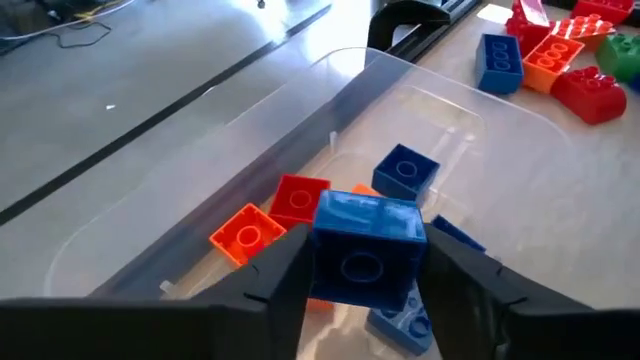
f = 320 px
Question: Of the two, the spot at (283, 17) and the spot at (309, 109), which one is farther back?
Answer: the spot at (283, 17)

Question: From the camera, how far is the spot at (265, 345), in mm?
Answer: about 59 mm

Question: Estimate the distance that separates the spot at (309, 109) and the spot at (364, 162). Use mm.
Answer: about 63 mm

